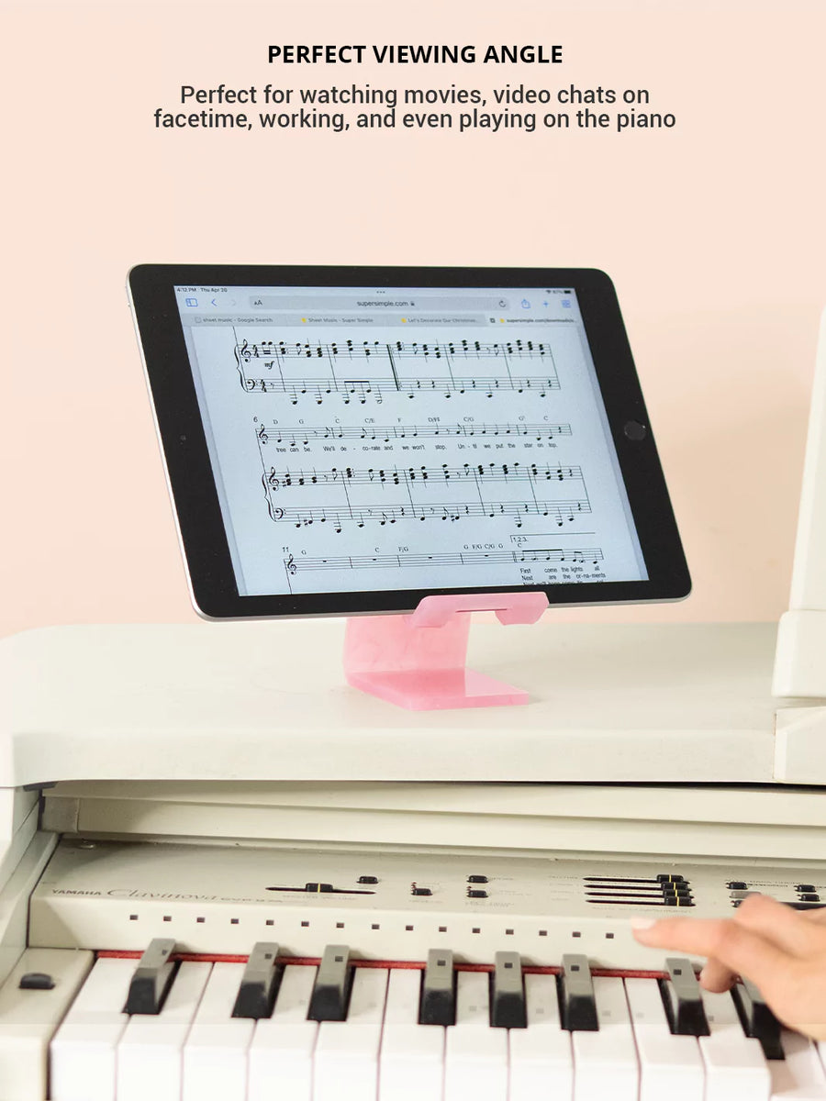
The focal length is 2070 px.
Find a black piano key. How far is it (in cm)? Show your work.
Pixel: (150, 979)
Edge pixels: (139, 1012), (166, 937)
Apparent size = √((166 - 139)² + (1012 - 937)²) = 80 px
True size ≈ 3.4 cm
Depth = focal length · true size / apparent size = 2070 · 3.4 / 80 = 88.0 cm
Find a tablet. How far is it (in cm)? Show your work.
Pixel: (402, 436)
Edge pixels: (150, 392), (662, 480)
Apparent size = √((662 - 150)² + (480 - 392)²) = 520 px
True size ≈ 25.1 cm
Depth = focal length · true size / apparent size = 2070 · 25.1 / 520 = 99.9 cm
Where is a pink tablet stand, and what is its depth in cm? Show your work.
Pixel: (431, 651)
Edge pixels: (346, 672), (546, 606)
Apparent size = √((546 - 346)² + (672 - 606)²) = 211 px
True size ≈ 10.3 cm
Depth = focal length · true size / apparent size = 2070 · 10.3 / 211 = 101.0 cm
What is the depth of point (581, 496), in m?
1.020
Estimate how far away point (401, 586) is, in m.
0.978
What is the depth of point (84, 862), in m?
0.948
